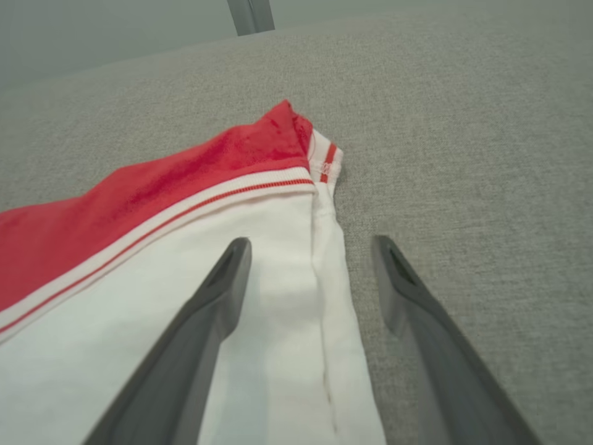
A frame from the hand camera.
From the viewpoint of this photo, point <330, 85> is 20 centimetres away.
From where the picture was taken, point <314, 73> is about 22 centimetres away.
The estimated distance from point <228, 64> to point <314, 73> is 8 centimetres.
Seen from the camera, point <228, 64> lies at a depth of 25 centimetres.
